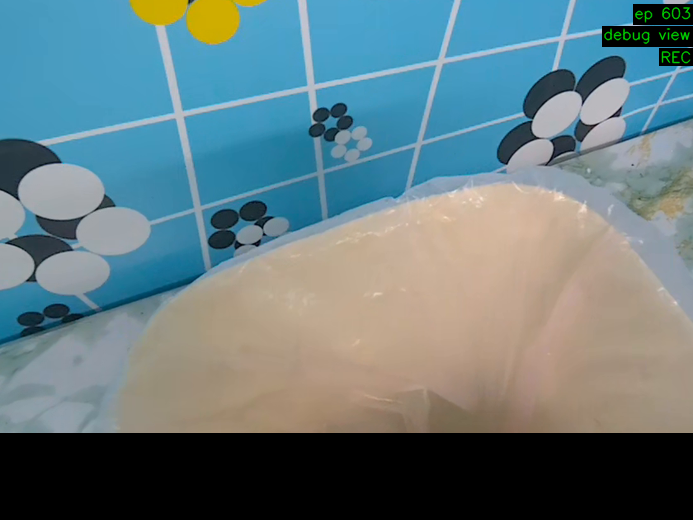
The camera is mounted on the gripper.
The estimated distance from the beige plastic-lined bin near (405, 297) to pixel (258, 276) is 72 mm.
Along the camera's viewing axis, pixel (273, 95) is 428 mm out.
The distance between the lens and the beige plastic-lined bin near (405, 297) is 252 mm.
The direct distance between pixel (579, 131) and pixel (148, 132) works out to 442 mm.
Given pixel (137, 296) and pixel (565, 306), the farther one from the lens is pixel (137, 296).
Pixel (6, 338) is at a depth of 516 mm.
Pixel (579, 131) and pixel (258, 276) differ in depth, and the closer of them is pixel (258, 276).
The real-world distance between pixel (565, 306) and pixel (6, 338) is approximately 494 mm.
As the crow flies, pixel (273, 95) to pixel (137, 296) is 247 mm.
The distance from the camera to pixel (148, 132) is 413 mm.
